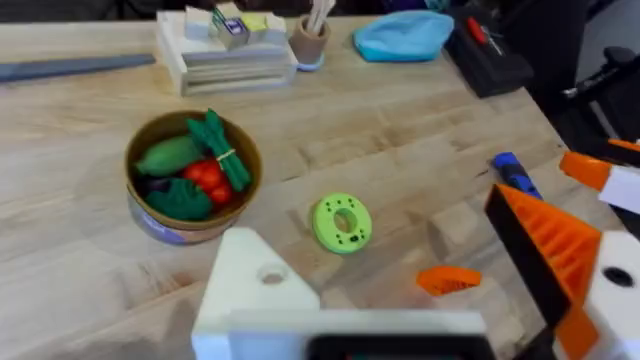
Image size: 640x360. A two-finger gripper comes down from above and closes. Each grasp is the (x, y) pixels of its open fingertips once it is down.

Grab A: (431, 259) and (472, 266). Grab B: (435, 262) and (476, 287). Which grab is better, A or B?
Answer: B

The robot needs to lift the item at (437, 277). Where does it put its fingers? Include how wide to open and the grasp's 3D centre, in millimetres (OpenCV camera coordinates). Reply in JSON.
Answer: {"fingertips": [[445, 264], [464, 294]], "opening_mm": 46, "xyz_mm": [190, 131, 502]}

